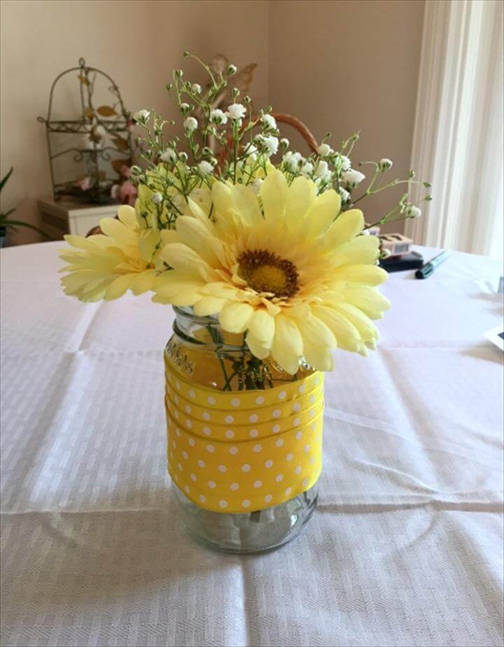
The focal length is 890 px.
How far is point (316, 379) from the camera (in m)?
0.539
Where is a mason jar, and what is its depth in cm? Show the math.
Pixel: (240, 439)
Edge pixels: (206, 317), (267, 548)
Apparent size = sqrt((267 - 206)**2 + (548 - 317)**2) = 239 px
Actual size ~ 14.3 cm
Depth = focal length * actual size / apparent size = 890 * 14.3 / 239 = 53.3 cm
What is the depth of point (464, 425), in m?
0.711
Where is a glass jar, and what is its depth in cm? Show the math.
Pixel: (223, 376)
Edge pixels: (206, 317), (257, 550)
Apparent size = sqrt((257 - 206)**2 + (550 - 317)**2) = 239 px
Actual size ~ 14.4 cm
Depth = focal length * actual size / apparent size = 890 * 14.4 / 239 = 53.6 cm
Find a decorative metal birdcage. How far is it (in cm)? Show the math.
Pixel: (88, 136)
Edge pixels: (82, 58), (88, 201)
Apparent size = sqrt((88 - 82)**2 + (201 - 58)**2) = 143 px
Actual size ~ 31.7 cm
Depth = focal length * actual size / apparent size = 890 * 31.7 / 143 = 197.3 cm
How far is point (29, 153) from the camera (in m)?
1.968
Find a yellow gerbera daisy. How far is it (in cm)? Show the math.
Pixel: (277, 270)
Edge pixels: (176, 232), (382, 310)
Apparent size = sqrt((382 - 176)**2 + (310 - 232)**2) = 220 px
Actual size ~ 11.6 cm
Depth = focal length * actual size / apparent size = 890 * 11.6 / 220 = 46.9 cm
